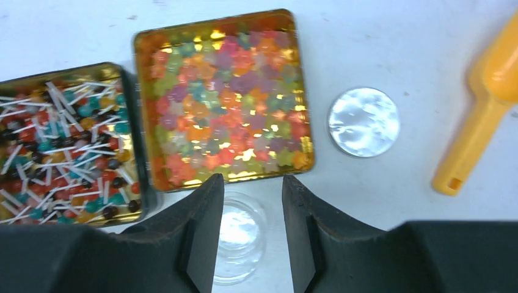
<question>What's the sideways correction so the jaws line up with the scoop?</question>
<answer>right 250 mm</answer>
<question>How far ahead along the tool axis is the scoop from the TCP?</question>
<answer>151 mm</answer>
